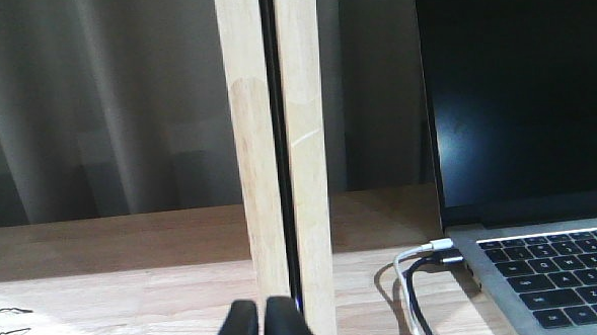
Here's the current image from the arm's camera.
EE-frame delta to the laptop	right by 224 millimetres, up by 37 millimetres, forward by 359 millimetres
